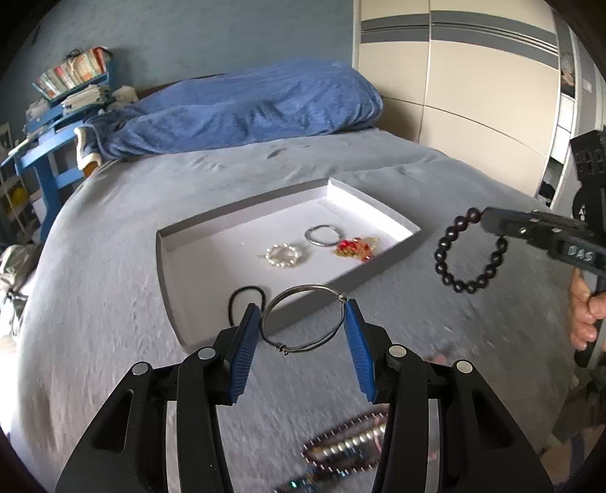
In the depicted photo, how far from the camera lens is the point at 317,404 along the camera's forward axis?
0.150 m

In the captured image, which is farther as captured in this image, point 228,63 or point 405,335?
point 228,63

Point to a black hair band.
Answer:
(246, 300)

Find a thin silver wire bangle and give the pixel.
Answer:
(303,347)

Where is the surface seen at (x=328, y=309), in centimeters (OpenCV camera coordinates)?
(2.5, 5.8, 22.3)

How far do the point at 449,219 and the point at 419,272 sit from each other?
0.186 meters

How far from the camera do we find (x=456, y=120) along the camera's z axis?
1.024 metres

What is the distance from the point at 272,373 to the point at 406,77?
185.8cm

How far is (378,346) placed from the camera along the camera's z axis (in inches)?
3.07

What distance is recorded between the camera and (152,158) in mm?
699

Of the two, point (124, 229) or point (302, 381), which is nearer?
point (302, 381)

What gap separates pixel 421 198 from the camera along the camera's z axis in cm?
42.7

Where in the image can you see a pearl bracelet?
(282, 255)

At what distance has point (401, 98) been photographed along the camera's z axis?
4.396 ft

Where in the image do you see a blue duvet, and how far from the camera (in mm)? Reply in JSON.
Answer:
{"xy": [235, 109], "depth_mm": 794}

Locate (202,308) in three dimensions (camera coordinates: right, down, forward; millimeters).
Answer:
(-102, 58, 217)

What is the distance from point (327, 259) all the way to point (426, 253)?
0.467 feet

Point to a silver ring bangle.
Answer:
(322, 236)

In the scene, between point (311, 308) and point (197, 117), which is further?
point (197, 117)

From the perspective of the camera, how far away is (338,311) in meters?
0.221

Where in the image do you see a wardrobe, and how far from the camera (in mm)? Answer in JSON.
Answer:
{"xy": [473, 94], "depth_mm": 832}

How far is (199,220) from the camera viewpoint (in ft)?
0.970

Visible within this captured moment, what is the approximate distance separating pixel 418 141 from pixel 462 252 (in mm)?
1444
